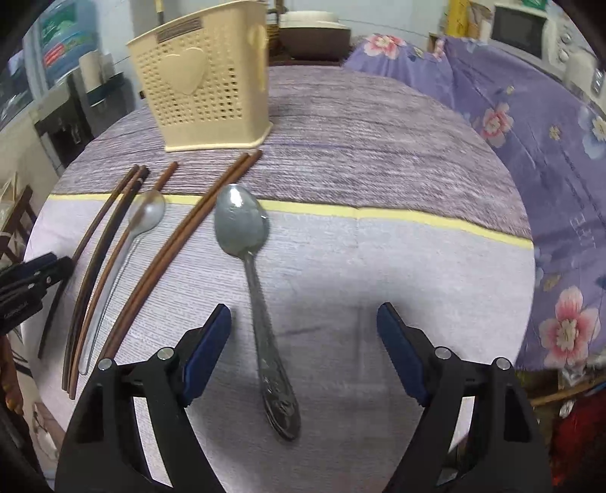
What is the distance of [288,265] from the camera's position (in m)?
0.143

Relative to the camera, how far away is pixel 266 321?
0.121m

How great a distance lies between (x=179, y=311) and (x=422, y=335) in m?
0.132

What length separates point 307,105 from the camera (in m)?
0.295

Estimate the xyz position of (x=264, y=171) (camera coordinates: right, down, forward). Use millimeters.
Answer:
(-36, -66, 201)

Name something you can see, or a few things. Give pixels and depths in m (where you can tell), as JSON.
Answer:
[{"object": "steel spoon", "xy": [254, 273], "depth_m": 0.139}, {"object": "purple floral cloth", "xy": [530, 125]}]

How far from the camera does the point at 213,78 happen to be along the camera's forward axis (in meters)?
0.162

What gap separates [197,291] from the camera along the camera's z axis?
133 millimetres

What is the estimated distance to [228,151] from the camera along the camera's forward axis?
0.739 feet

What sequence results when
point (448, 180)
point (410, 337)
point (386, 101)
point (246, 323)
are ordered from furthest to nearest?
point (386, 101)
point (448, 180)
point (246, 323)
point (410, 337)

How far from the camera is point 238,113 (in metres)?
0.195

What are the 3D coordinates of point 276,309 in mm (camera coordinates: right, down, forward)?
(-15, 36, 126)

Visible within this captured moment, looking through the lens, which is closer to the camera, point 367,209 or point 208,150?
point 367,209

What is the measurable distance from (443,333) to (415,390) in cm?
6.3

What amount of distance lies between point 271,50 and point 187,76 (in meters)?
0.759

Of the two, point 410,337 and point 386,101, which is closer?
point 410,337

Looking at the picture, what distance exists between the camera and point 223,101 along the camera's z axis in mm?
185

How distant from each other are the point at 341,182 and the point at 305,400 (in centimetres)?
16.1
